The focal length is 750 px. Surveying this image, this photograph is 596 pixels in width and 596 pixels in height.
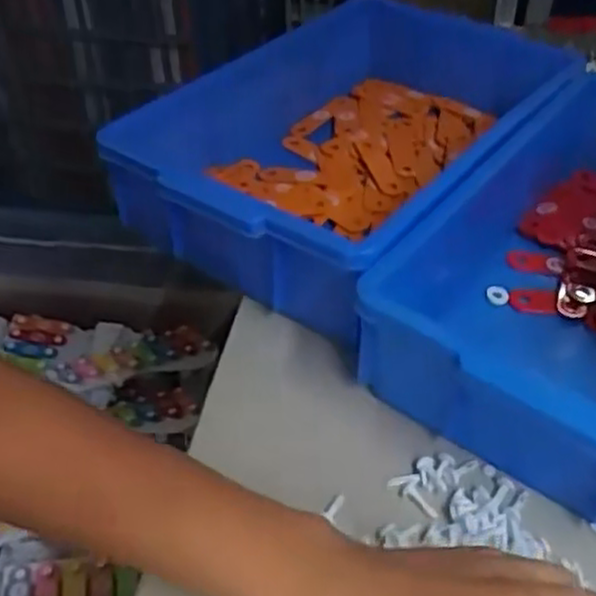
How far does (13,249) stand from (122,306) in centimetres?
17.9

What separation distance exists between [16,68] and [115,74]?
14.2 cm

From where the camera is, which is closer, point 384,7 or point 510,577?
point 510,577

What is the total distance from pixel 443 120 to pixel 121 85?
533mm

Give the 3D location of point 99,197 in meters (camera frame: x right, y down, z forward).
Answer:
(-0.327, -0.167, 1.247)

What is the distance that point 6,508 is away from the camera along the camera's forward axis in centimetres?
38.0

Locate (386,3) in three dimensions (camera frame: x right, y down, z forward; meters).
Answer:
(0.090, -0.299, 0.738)

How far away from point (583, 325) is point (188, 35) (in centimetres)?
69.4

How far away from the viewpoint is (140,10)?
999 millimetres

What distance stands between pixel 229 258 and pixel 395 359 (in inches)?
5.99

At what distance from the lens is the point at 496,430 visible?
0.420 meters

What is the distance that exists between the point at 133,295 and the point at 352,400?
72.7 centimetres

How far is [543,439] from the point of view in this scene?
15.39 inches

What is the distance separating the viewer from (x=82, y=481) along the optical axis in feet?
1.157

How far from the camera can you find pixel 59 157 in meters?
1.197

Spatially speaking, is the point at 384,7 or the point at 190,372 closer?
the point at 384,7

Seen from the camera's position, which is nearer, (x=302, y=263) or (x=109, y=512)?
(x=109, y=512)

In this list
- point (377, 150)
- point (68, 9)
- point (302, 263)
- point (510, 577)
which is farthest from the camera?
point (68, 9)

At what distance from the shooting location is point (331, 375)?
509mm

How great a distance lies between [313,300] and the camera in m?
0.524

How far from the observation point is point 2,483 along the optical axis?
0.370 meters

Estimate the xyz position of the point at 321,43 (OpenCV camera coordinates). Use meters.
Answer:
(0.023, -0.247, 0.710)

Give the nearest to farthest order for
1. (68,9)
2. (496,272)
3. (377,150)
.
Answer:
(496,272) < (377,150) < (68,9)
